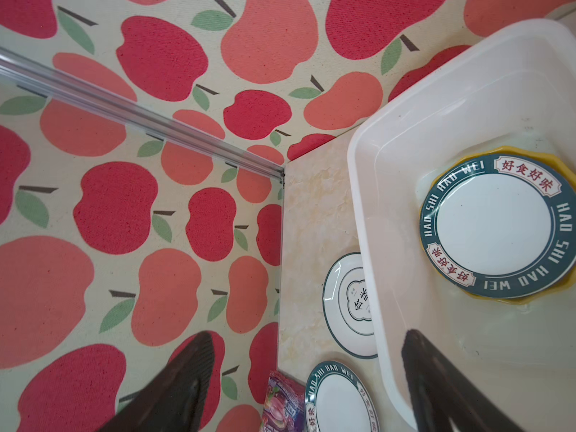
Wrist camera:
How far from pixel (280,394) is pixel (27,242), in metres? The estimated distance from pixel (280,394) to pixel (27,242) is 0.56 m.
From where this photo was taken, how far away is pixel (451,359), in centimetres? The z-distance from the camera to pixel (451,359) is 34 cm.
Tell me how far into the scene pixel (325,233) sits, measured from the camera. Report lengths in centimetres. Pixel (325,233) appears at a camera distance of 59 cm.
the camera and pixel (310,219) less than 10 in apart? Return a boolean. False
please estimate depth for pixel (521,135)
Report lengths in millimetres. The depth of pixel (521,135) is 301 mm.
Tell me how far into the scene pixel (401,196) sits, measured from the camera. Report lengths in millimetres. The camera is separated from pixel (401,196) by 378 mm.
